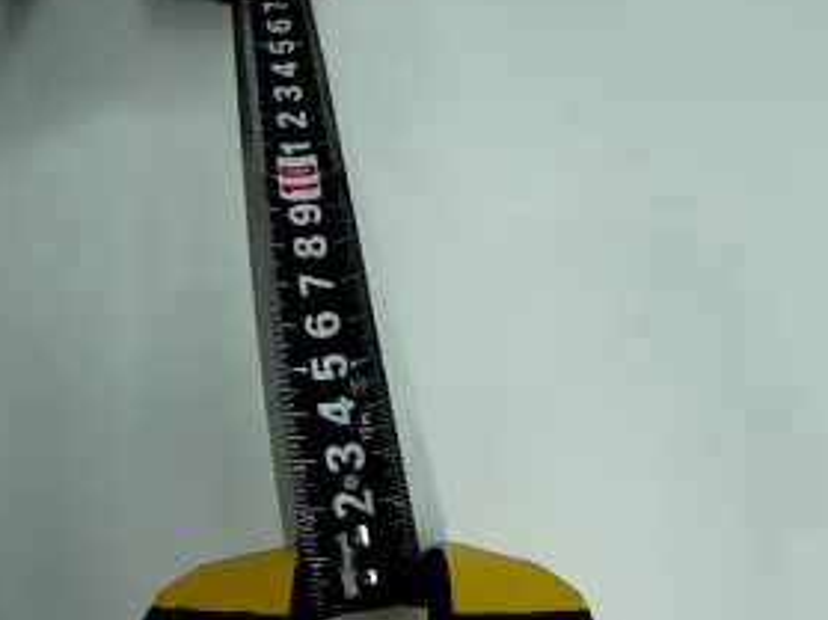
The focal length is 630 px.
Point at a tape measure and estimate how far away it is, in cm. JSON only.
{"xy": [336, 431], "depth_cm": 11.8}
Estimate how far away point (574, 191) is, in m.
0.166
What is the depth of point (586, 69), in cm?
18.6
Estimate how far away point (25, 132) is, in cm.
18.3
